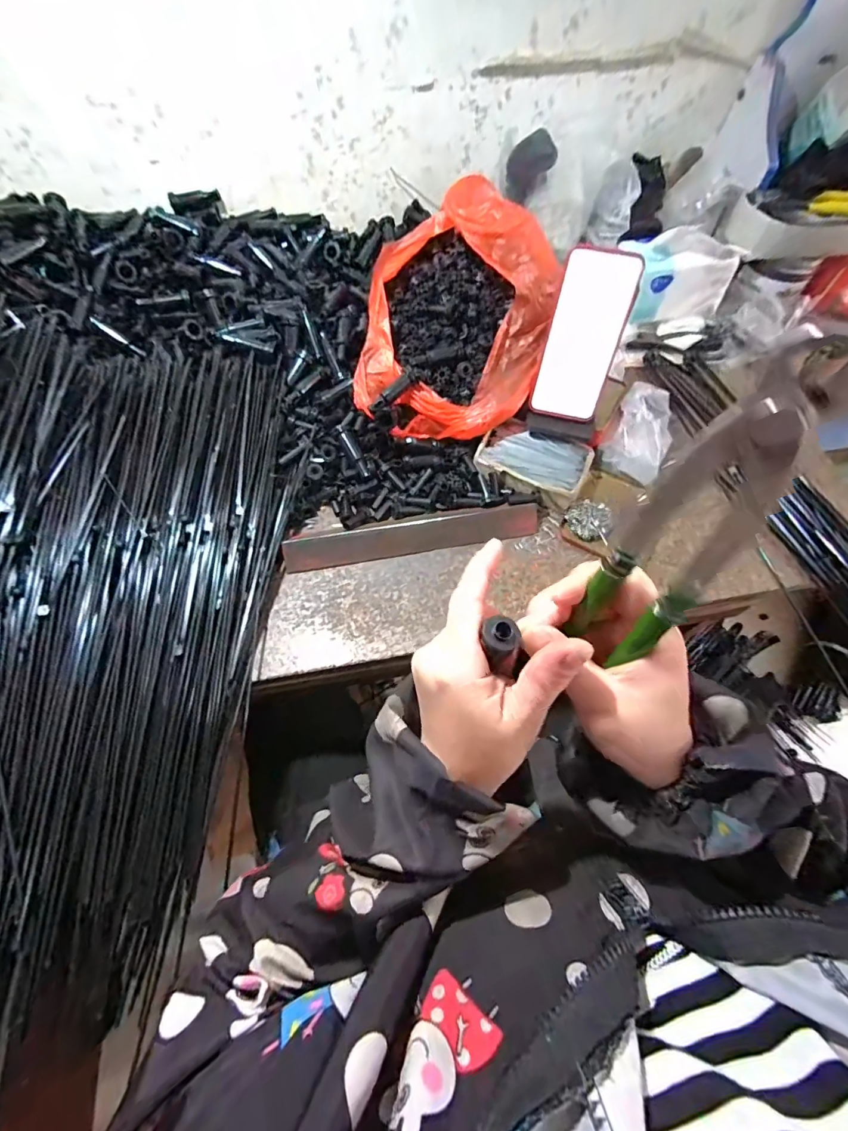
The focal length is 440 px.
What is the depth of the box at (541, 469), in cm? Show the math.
Edge pixels: (484, 437), (585, 481)
Actual span parallel to the image plane ≈ 13.3 cm
Span in the image = √((585 - 484)² + (481 - 437)²) = 110 px
Depth = focal length · actual span / span in the image = 440 · 13.3 / 110 = 53.2 cm
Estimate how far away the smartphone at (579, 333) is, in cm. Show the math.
Edge pixels: (610, 250), (564, 419)
Actual span parallel to the image plane ≈ 19.1 cm
Span in the image = √((610 - 564)² + (419 - 250)²) = 175 px
Depth = focal length · actual span / span in the image = 440 · 19.1 / 175 = 48.0 cm
